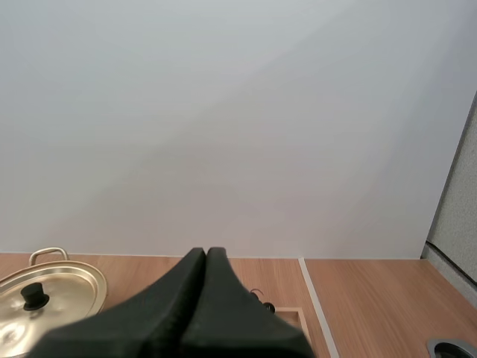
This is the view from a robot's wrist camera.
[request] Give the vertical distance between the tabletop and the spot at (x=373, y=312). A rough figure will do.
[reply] 0 cm
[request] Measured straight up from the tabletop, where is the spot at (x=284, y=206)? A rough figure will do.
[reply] 12 cm
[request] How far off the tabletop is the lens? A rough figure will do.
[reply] 37 cm
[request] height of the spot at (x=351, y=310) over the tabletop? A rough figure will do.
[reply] 0 cm
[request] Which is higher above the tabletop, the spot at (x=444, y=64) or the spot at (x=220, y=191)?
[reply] The spot at (x=444, y=64)
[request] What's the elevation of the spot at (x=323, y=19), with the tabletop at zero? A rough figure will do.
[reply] 43 cm
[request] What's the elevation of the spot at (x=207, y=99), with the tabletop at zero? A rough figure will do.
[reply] 31 cm
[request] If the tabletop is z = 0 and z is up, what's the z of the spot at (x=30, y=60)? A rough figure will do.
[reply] 36 cm
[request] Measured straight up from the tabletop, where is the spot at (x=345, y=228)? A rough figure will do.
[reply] 7 cm
